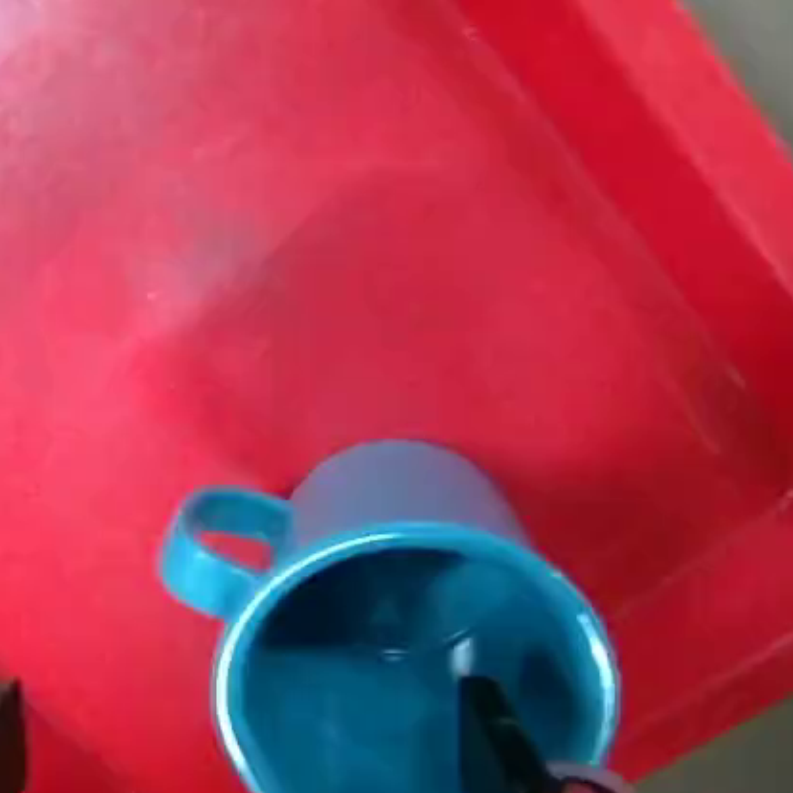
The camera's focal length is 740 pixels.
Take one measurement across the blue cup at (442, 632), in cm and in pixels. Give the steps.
Physical span ≈ 7.2 cm
Opposite edges: (216, 714), (572, 586)
Apparent span = √((572 − 216)² + (714 − 586)²) = 378 px
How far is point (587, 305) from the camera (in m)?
0.179
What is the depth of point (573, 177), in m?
0.171
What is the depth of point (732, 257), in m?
0.153
